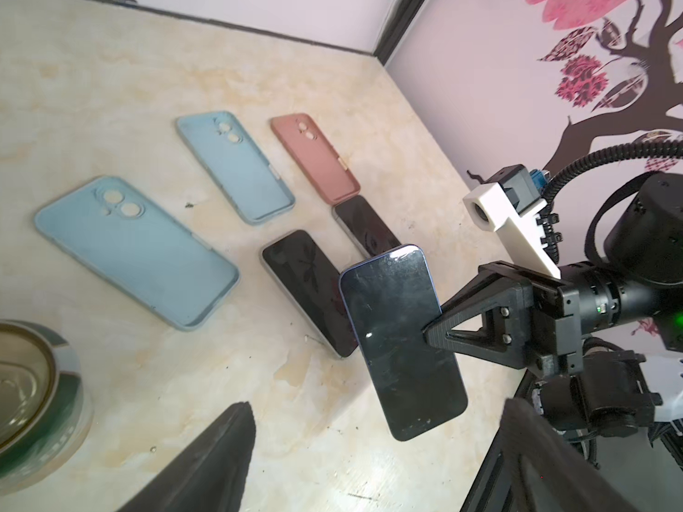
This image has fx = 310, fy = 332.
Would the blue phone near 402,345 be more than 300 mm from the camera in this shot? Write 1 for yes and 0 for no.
0
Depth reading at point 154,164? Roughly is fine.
~347 mm.
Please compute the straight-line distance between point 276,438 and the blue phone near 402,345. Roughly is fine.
~139 mm.
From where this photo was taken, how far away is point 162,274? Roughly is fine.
~302 mm.
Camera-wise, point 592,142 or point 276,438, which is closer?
Point 276,438.
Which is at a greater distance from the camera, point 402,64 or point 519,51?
Point 402,64.
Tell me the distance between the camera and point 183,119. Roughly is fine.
~388 mm.
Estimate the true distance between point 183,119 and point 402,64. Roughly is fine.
~625 mm.
